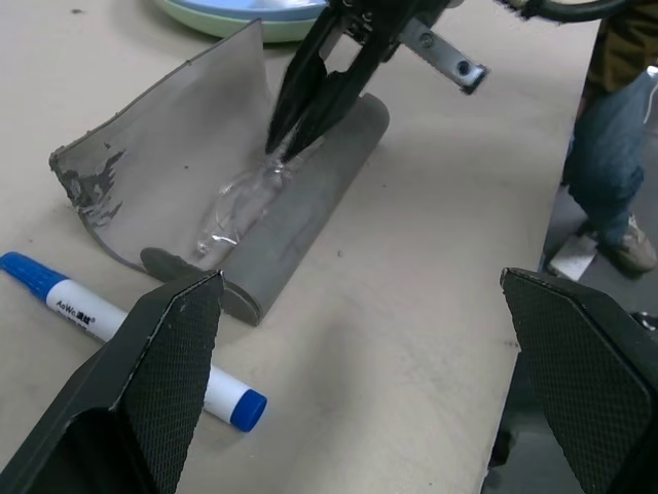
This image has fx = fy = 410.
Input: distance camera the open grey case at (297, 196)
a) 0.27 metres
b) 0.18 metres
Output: b
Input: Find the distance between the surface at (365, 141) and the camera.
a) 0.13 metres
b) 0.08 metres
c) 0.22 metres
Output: c
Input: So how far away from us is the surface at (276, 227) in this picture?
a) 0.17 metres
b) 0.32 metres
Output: a
